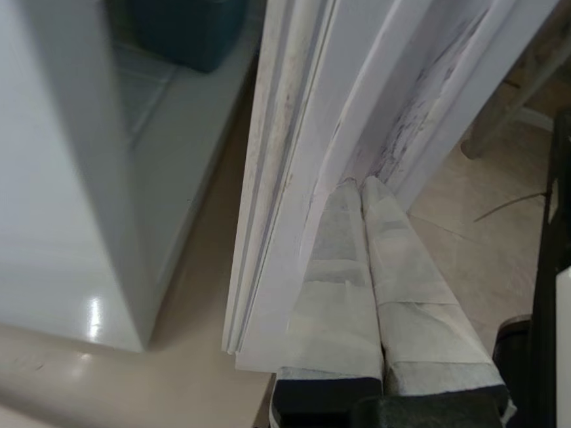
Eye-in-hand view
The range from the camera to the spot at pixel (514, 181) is one hundred sixty-six centimetres.
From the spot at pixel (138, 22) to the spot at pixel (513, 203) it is one hundred sixty-one centimetres.
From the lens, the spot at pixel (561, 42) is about one hundred thirty-six centimetres away.
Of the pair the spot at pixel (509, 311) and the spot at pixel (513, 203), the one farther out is the spot at pixel (513, 203).
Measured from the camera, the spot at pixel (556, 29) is one hundred thirty-eight centimetres away.
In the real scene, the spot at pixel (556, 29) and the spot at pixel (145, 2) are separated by one hundred fifty-five centimetres, point to point.
